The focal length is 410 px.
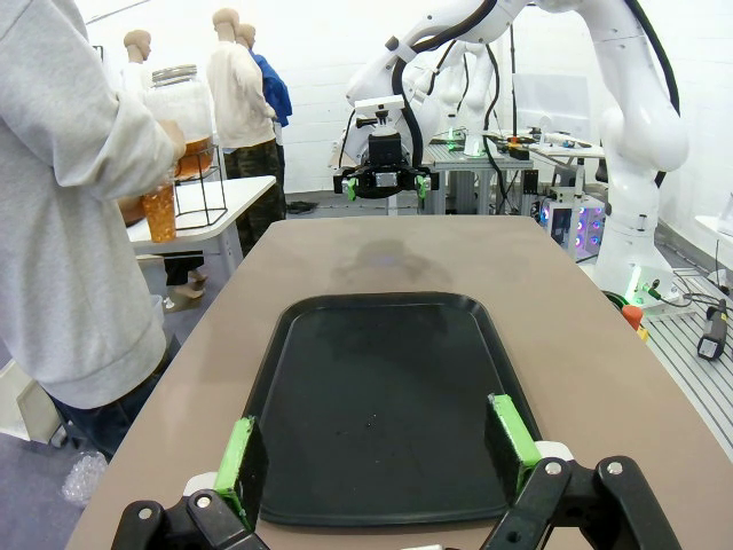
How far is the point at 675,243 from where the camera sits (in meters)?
2.93

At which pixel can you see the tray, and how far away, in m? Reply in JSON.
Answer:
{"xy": [378, 343], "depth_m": 0.484}

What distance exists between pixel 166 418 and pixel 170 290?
7.803 feet

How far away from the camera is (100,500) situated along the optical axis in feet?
0.91

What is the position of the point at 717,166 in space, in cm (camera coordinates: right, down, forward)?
(248.2, -94.8, 215.2)

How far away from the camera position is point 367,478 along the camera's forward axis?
1.043ft

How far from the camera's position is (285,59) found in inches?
132.07

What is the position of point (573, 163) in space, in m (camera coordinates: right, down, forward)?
(1.439, -0.975, 2.668)

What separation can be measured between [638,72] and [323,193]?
3.83 m

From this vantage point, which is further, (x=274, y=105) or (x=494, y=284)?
(x=274, y=105)

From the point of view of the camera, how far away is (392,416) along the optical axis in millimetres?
380

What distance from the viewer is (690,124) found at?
92.17 inches

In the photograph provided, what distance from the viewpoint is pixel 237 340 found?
500 millimetres

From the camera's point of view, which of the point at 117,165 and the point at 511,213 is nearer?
the point at 117,165

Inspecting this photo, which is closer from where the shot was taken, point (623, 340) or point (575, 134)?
point (623, 340)

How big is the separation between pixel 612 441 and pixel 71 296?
1.983 feet

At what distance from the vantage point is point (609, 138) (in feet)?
2.25

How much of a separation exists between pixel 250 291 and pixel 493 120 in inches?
115.81
